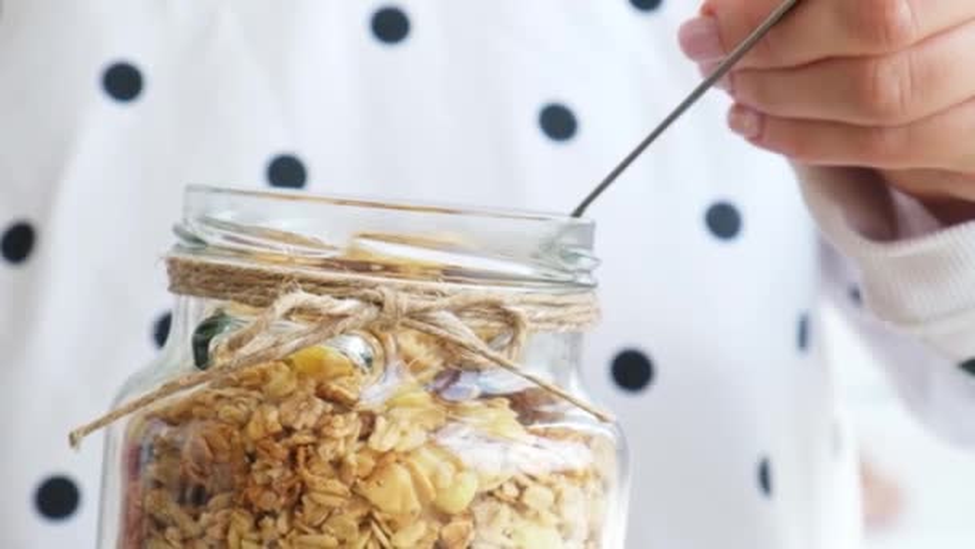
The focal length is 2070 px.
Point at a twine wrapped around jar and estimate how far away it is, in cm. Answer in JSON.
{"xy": [363, 312], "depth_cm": 39.2}
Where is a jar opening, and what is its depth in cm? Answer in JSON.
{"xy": [388, 238], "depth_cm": 40.8}
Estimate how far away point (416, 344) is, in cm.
40.7
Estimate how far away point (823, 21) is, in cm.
45.7
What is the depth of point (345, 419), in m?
0.39
